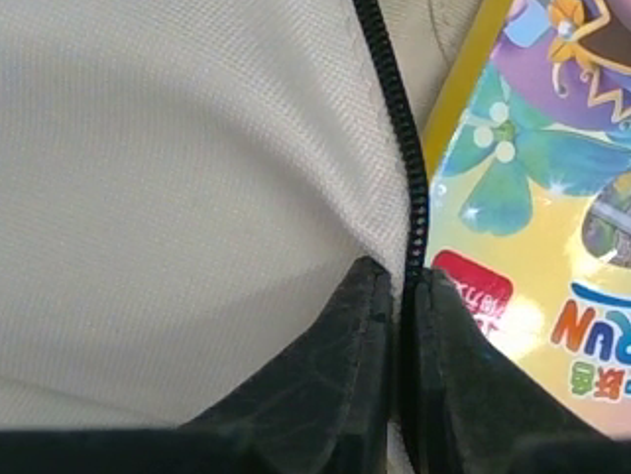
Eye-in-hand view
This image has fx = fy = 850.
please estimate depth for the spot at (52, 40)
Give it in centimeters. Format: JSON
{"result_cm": 16.5}
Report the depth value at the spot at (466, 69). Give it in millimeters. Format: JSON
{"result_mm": 172}
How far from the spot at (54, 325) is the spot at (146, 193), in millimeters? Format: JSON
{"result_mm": 32}
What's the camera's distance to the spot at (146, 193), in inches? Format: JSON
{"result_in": 7.0}
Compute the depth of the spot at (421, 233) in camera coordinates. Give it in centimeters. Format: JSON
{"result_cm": 16.6}
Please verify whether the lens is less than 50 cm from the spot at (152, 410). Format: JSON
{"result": true}
